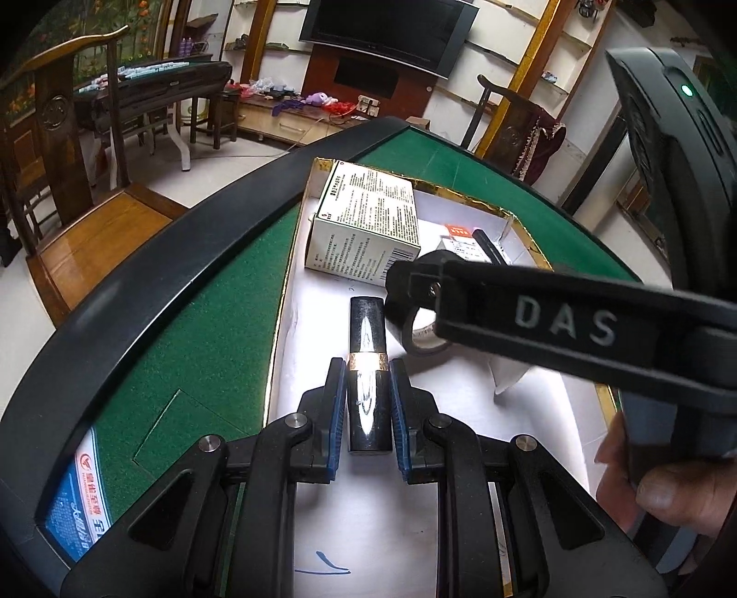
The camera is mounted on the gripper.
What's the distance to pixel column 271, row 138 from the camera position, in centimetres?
Pixel column 271, row 138 sits about 191.0 centimetres away.
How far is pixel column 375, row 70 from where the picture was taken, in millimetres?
1665 millimetres, roughly.
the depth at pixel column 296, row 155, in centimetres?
Depth: 30.0 centimetres.
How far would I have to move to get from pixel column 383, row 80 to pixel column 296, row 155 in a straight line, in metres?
It's about 2.108 metres.
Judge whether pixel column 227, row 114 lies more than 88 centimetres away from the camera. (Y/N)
Y
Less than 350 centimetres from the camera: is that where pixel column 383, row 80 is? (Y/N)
Y
